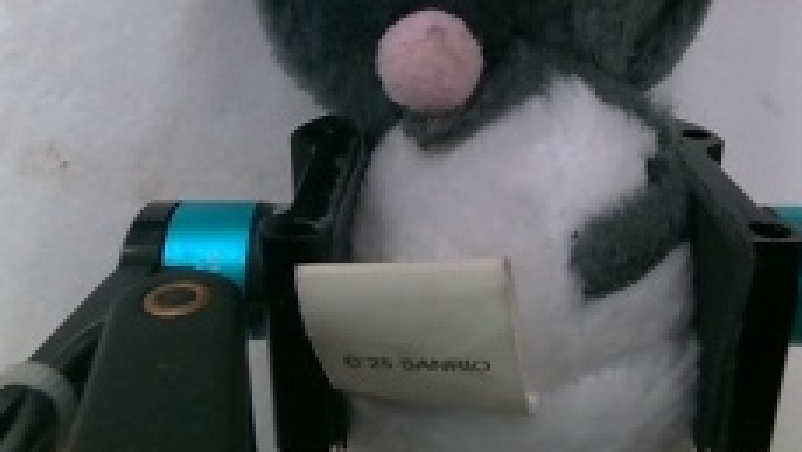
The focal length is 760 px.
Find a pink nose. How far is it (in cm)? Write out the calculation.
Location: (436, 57)
Opposite edges: (376, 61), (481, 61)
Size in pixels = 481 - 376 = 105 px
Real size: about 1.0 cm
Depth = focal length * real size / size in pixels = 760 * 1.0 / 105 = 7.2 cm
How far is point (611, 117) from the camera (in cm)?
7.9
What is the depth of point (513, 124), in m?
0.077
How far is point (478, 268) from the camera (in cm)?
6.9
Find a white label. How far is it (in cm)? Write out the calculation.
Location: (418, 331)
Opposite edges: (306, 336), (520, 336)
Size in pixels = 520 - 306 = 214 px
Real size: about 2.1 cm
Depth = focal length * real size / size in pixels = 760 * 2.1 / 214 = 7.5 cm
